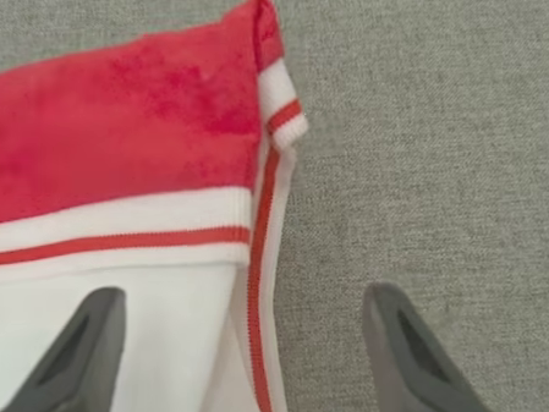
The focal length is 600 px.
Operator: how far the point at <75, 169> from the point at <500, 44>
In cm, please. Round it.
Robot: 14 centimetres
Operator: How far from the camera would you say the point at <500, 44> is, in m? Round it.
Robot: 0.20 metres
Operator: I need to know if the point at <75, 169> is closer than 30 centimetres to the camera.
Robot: Yes
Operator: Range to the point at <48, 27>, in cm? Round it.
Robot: 21 centimetres
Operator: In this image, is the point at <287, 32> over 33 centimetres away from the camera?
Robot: No
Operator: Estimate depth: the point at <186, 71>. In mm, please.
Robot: 139 millimetres
